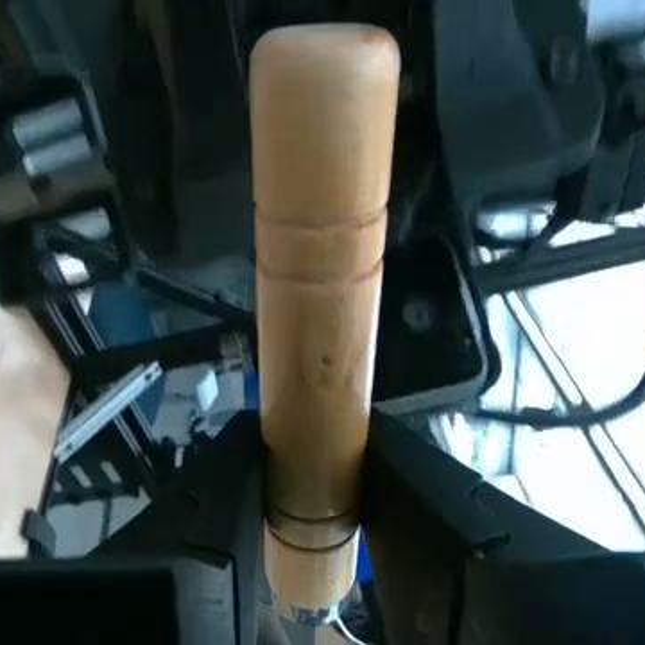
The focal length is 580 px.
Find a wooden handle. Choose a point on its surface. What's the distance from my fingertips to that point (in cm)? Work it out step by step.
Where the fingertips would meet: pixel (300, 429), depth ≈ 11.0 cm
Wooden handle: pixel (323, 65), depth ≈ 6.6 cm
Forward = object depth − fingertip depth = 6.6 − 11.0 = -4.4 cm
Right of the fingertips ≈ -0.1 cm
Down from the fingertips ≈ -4.9 cm
Straight-line distance = √(forward² + right² + down²) = √((-4.4)² + (-0.1)² + (-4.9)²) = 6.6 cm
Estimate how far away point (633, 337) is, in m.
3.254
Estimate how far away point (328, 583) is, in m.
0.101
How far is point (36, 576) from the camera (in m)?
0.035
